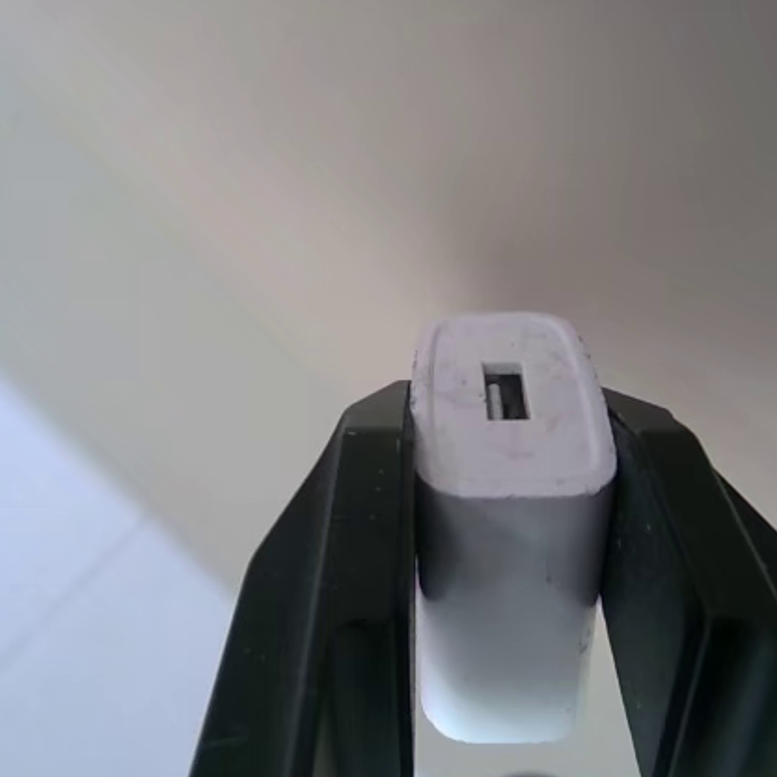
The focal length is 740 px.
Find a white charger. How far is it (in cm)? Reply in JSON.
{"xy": [507, 518], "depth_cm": 7.3}
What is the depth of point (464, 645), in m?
0.085
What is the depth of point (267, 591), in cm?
6.2
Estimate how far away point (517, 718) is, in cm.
9.4
